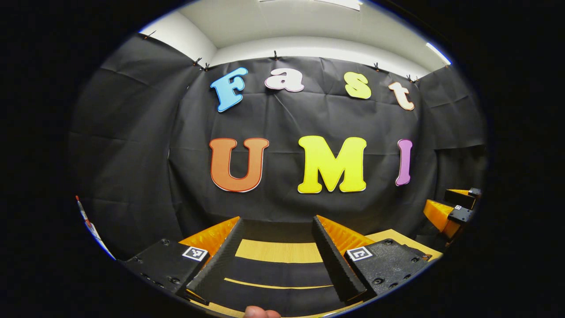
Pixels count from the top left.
Prompt: Estimate depth: the point at column 336, row 166. [m] Round it. Reply in plain English.
Response: Depth: 0.65 m.

Prompt: Estimate depth: the light wooden table located at column 278, row 250. [m] Round it. Reply in plain English.
Response: Depth: 0.60 m.

Prompt: Estimate depth: the point at column 337, row 258. [m] Round it. Reply in plain English.
Response: Depth: 0.07 m.

Prompt: Estimate depth: the point at column 300, row 146. [m] Round it. Reply in plain English.
Response: Depth: 0.67 m.

Prompt: Estimate depth: the point at column 285, row 236. [m] Round it. Reply in plain English.
Response: Depth: 0.68 m.

Prompt: Estimate depth: the point at column 378, row 92. [m] Round it. Reply in plain English.
Response: Depth: 0.66 m.

Prompt: What distance separates the point at column 389, row 95 from the camera? [m] Round it. Reply in plain English.
Response: Somewhere near 0.63 m.

Prompt: Depth estimate for the point at column 196, row 153, please. [m] Round it. Reply in plain English.
Response: Approximately 0.72 m.

